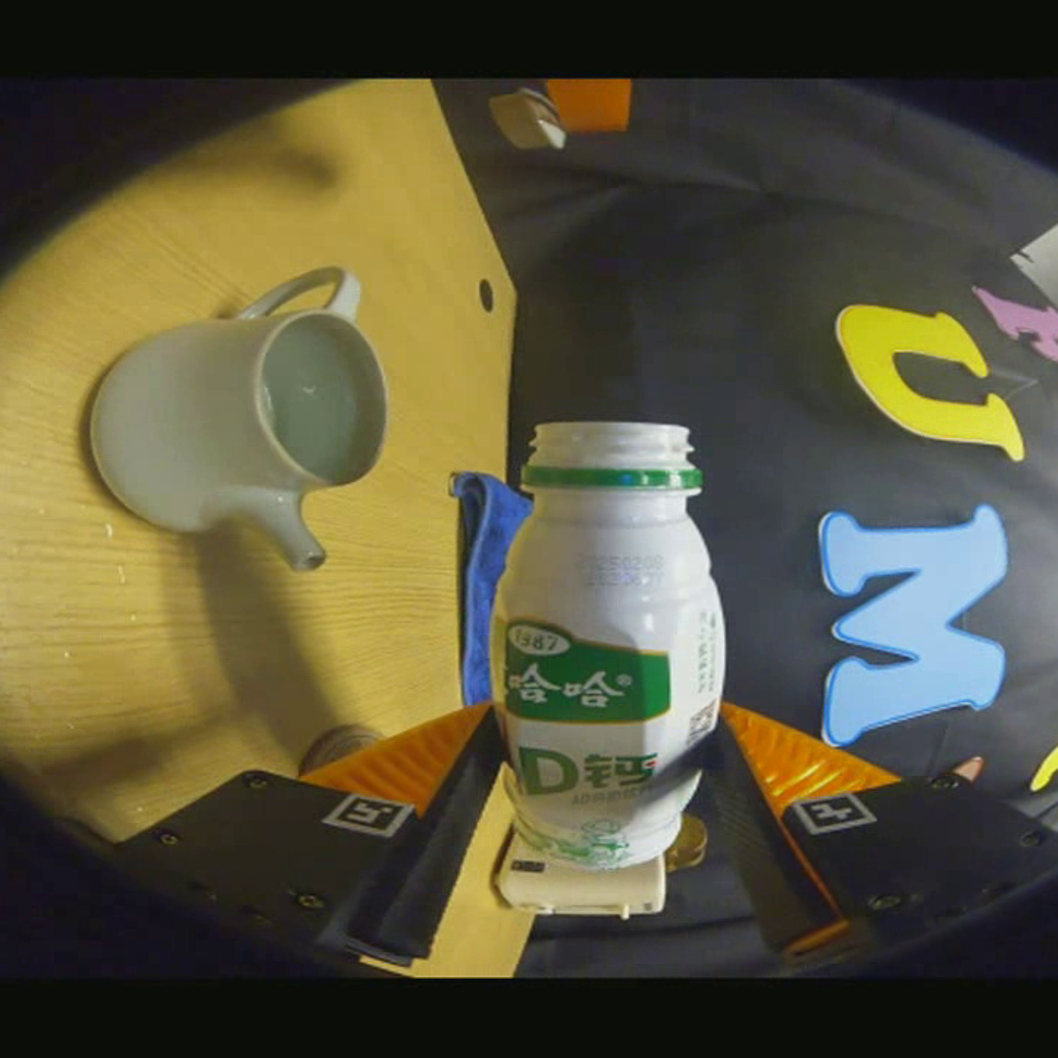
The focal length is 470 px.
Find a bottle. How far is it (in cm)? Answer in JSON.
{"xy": [604, 614], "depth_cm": 9.6}
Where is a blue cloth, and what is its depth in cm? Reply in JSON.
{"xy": [494, 509], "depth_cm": 39.0}
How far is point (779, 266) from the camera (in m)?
0.475
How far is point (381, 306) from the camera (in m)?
0.254
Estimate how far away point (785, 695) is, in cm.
53.0
